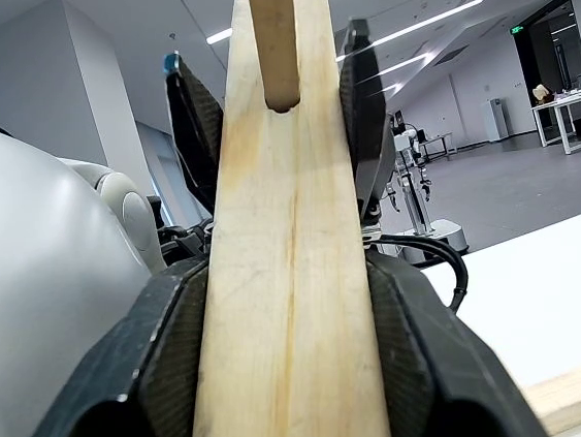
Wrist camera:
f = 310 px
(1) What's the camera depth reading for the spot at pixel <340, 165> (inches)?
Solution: 3.7 inches
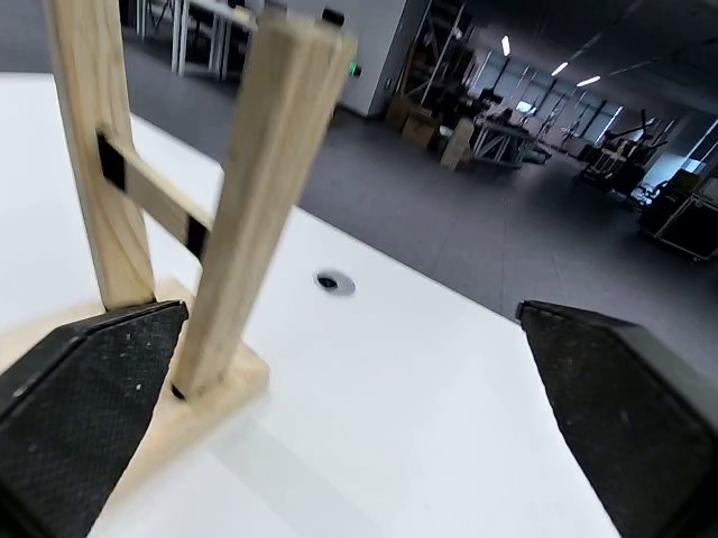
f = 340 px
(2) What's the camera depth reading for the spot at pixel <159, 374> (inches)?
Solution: 3.4 inches
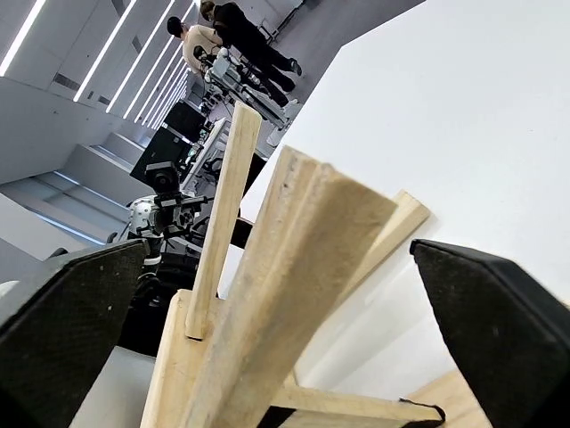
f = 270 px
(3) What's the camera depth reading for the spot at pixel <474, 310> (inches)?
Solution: 2.9 inches
